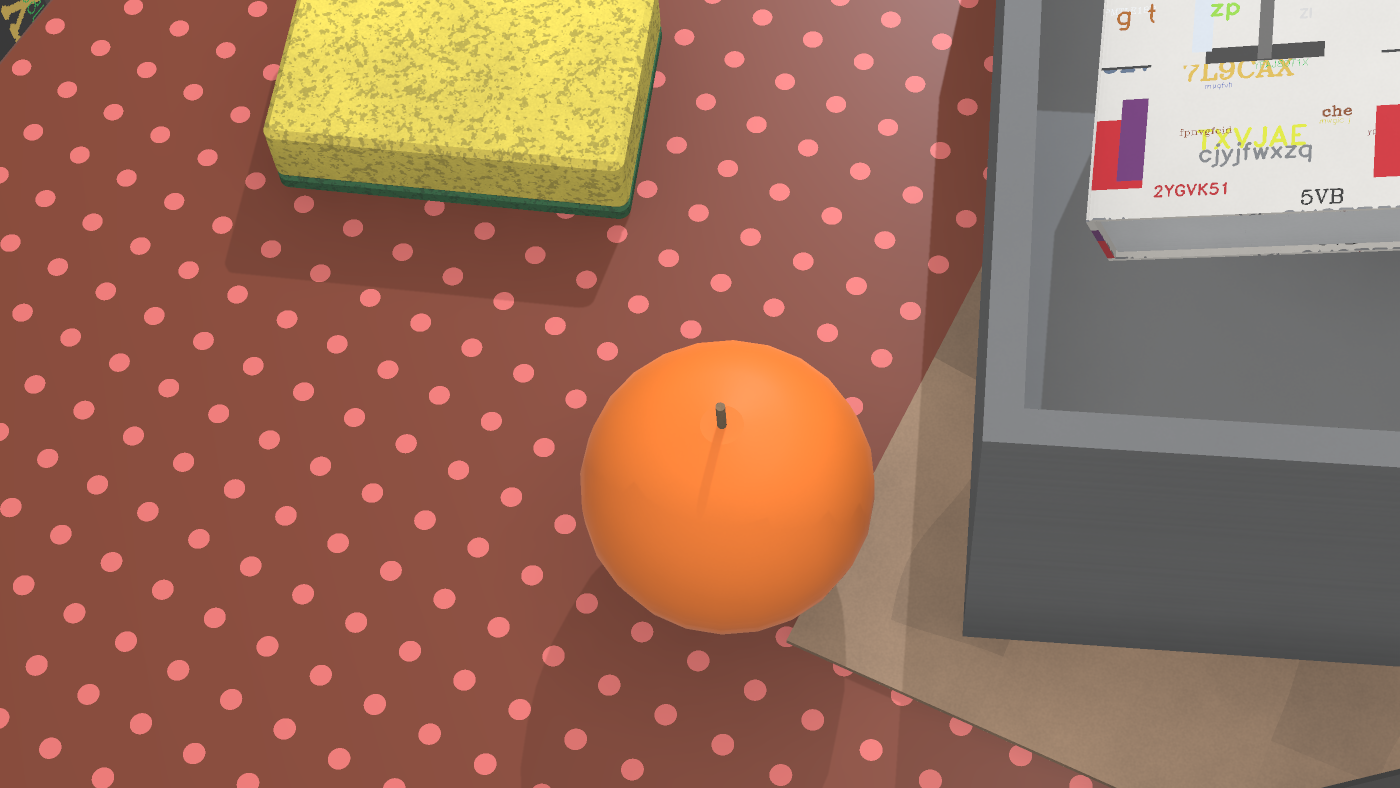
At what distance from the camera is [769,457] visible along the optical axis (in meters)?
0.68

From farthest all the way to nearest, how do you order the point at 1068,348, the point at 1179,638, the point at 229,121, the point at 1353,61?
the point at 229,121
the point at 1068,348
the point at 1179,638
the point at 1353,61

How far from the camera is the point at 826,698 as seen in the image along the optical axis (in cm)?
72.3

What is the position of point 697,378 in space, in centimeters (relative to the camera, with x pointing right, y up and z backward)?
(-0.1, 0.4, -68.9)

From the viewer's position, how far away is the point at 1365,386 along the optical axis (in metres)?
0.75

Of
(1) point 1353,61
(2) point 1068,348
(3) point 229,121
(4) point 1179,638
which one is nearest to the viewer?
(1) point 1353,61

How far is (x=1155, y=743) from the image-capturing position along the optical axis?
711mm

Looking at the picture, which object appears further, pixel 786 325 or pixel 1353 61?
pixel 786 325

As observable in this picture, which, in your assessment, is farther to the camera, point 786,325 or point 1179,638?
point 786,325

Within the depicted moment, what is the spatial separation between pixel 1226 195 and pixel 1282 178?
14mm

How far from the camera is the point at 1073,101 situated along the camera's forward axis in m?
0.81

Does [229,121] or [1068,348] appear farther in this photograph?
[229,121]

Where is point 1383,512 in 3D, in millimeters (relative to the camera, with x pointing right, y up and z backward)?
(165, -29, -635)

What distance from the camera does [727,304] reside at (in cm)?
78.3

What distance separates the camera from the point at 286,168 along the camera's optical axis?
79.9cm

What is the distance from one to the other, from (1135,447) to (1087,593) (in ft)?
0.28

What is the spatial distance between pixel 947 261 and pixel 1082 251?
0.04 m

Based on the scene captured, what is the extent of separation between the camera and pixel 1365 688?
715mm

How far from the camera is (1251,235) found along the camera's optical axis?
66.4cm

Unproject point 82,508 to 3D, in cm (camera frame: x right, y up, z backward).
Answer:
(-17.9, -3.3, -76.2)

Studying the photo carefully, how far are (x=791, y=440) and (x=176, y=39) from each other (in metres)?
0.28

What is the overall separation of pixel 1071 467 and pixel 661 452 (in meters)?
0.11

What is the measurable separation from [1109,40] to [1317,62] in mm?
54
